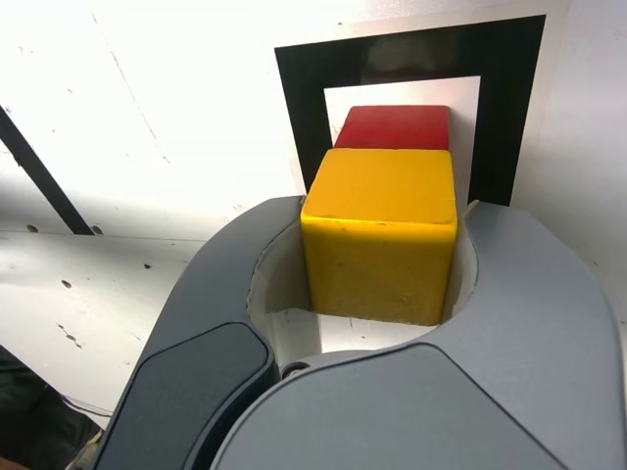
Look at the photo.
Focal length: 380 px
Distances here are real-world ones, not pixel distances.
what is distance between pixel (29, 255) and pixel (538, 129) 374 mm
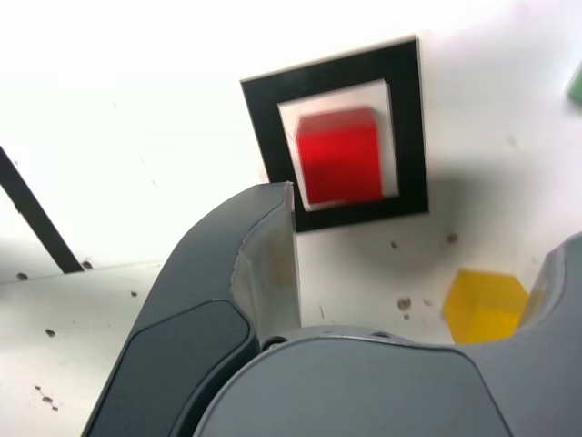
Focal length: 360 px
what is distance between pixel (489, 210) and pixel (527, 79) 80 mm
